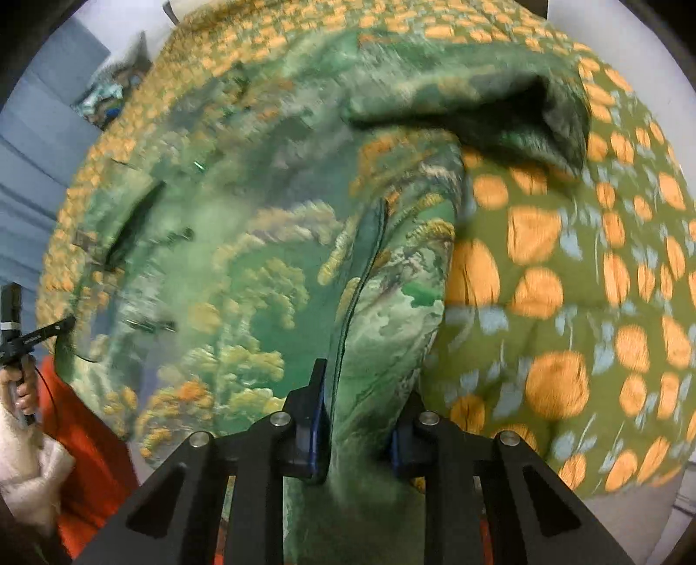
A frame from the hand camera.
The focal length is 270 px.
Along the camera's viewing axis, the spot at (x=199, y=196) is 25 centimetres out.
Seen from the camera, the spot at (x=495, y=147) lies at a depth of 18 centimetres.
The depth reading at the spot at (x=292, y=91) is 26 centimetres.
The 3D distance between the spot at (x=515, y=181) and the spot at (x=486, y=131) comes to 5 centimetres.
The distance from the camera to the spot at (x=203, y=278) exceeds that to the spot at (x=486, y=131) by 5 centimetres.
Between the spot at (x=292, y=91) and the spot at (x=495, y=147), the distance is 25 centimetres.
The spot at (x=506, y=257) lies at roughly 17 centimetres from the camera.
